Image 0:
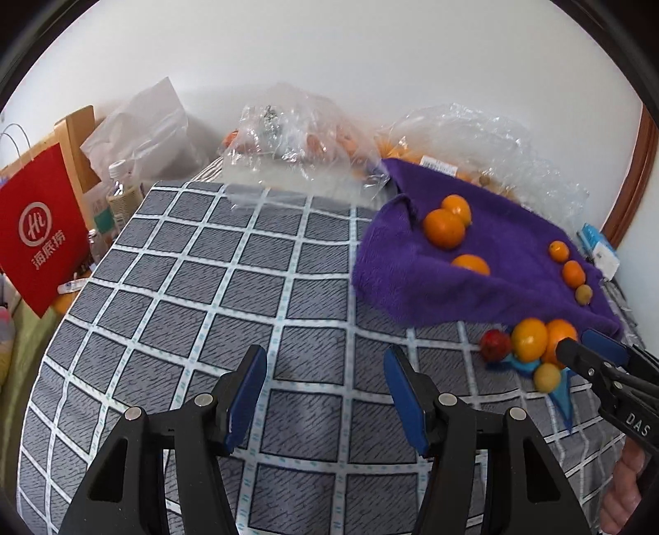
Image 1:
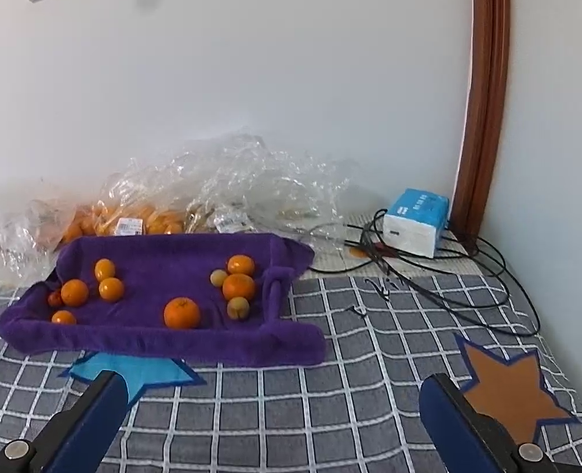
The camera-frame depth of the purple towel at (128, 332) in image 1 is thirty-four centimetres.
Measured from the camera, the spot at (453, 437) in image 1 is eight centimetres away.
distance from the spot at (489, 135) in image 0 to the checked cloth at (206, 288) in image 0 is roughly forty-six centimetres
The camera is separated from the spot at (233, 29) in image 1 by fifty-three centimetres.
